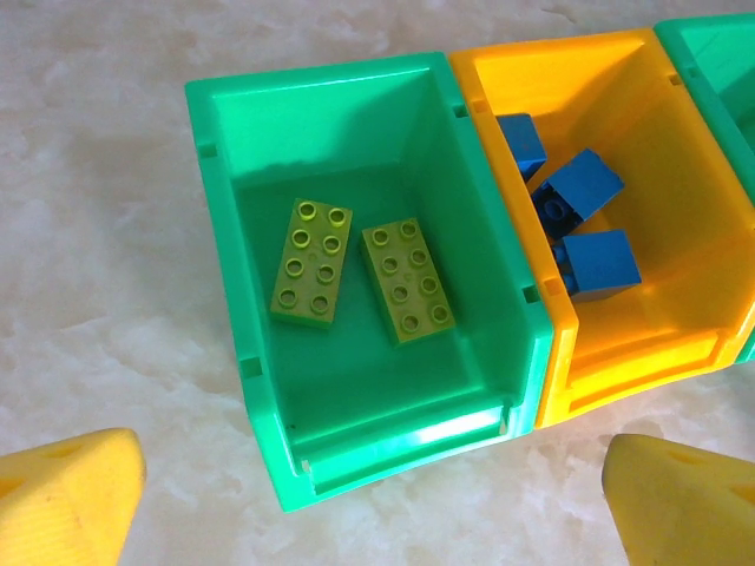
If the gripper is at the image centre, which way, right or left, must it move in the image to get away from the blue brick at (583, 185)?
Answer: left
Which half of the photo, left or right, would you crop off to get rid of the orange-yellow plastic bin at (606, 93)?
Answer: right
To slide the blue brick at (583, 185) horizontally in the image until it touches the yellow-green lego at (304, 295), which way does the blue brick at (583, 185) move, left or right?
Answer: left
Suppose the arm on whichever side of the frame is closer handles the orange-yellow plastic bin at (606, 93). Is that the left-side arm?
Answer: no
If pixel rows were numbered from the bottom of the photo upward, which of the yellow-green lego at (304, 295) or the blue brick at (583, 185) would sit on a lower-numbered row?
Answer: the yellow-green lego
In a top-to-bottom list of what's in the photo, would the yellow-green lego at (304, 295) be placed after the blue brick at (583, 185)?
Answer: yes
